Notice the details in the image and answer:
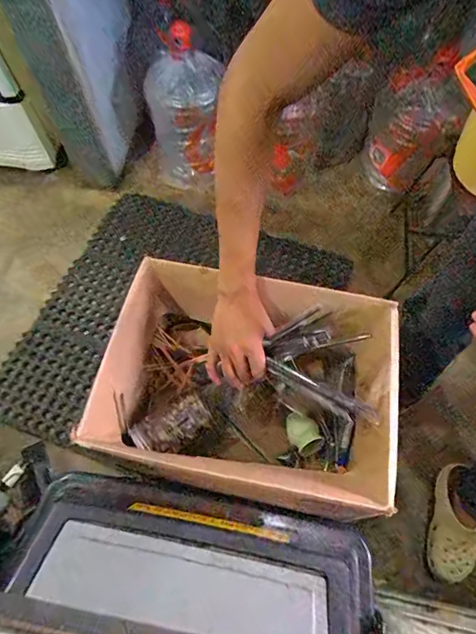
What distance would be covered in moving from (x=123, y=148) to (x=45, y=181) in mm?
330

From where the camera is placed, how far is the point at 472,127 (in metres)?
1.029

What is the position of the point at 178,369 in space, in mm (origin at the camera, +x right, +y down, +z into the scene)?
(-114, 100, 744)

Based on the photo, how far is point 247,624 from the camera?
0.394 metres

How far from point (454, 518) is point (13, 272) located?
6.149ft

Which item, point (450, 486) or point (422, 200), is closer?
point (450, 486)

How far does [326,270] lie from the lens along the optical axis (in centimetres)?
146.8

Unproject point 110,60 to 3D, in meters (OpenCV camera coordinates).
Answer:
(-0.378, -0.763, 1.176)

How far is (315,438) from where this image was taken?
2.174 feet

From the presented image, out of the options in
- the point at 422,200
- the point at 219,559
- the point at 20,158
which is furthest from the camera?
the point at 20,158

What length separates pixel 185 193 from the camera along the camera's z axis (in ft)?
5.210

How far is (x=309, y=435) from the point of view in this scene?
0.669 meters

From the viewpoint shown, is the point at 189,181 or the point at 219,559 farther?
the point at 189,181

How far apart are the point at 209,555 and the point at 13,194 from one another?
163.4cm

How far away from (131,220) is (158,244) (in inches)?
5.81

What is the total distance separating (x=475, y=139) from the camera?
3.393 ft

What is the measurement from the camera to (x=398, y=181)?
4.490 feet

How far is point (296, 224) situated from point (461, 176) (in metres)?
0.529

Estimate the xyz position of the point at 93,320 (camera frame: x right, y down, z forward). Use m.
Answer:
(-0.249, 0.007, 0.676)

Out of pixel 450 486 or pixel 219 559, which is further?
pixel 450 486

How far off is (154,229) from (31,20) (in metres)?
0.798

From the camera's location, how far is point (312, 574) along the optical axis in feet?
1.427

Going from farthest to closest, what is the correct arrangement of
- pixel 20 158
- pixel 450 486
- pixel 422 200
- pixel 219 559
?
pixel 20 158 > pixel 422 200 > pixel 450 486 > pixel 219 559
